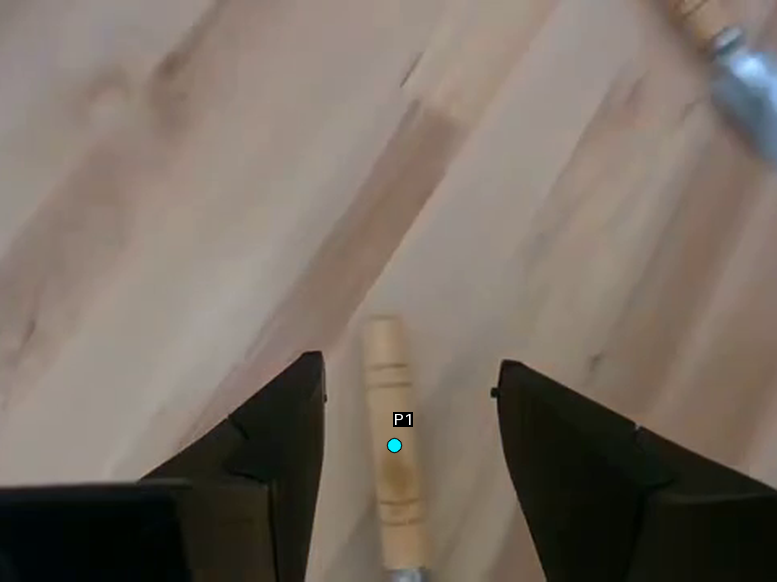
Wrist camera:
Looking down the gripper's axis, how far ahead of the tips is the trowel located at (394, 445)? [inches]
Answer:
About 2.7 inches along the axis.
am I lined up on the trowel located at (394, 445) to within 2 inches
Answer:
no
